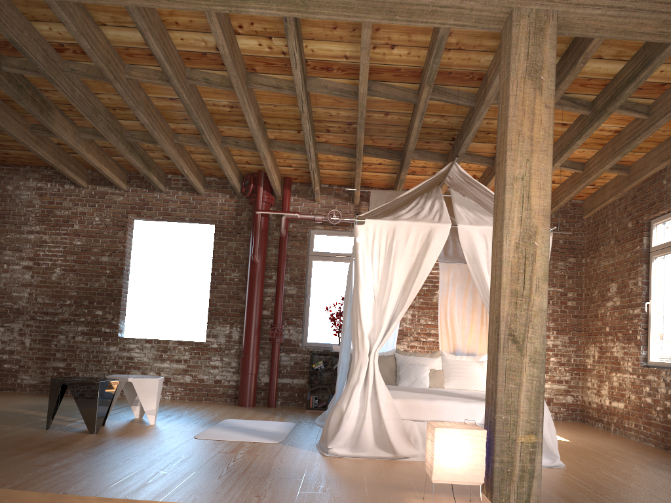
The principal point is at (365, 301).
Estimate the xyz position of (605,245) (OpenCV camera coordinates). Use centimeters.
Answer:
(339, -79, 815)

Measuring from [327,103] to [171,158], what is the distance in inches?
92.7

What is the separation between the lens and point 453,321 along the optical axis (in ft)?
24.2

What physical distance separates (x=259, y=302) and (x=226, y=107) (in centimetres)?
293

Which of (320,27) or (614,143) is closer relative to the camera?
(320,27)

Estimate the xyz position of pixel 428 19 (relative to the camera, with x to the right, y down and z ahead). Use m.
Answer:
(0.42, -1.86, 3.82)

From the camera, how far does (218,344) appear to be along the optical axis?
338 inches

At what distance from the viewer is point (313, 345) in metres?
8.68

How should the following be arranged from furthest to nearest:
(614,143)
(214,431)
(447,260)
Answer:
(447,260) → (614,143) → (214,431)

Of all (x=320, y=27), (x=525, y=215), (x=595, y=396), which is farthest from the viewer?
(x=595, y=396)

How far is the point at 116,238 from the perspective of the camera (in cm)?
866

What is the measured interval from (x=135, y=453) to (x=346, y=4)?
365 cm

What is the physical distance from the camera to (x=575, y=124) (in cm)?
624

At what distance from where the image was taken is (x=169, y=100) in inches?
248

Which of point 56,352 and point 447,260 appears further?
point 56,352

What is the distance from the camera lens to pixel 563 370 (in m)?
8.69

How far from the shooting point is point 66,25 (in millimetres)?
4543

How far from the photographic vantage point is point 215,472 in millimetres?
4100

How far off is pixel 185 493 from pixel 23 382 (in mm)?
6307

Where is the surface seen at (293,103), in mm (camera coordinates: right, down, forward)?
(-766, -2126, 6215)

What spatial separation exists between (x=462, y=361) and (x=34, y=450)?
185 inches

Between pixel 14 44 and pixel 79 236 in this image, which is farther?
pixel 79 236

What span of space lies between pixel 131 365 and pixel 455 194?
5.49 m
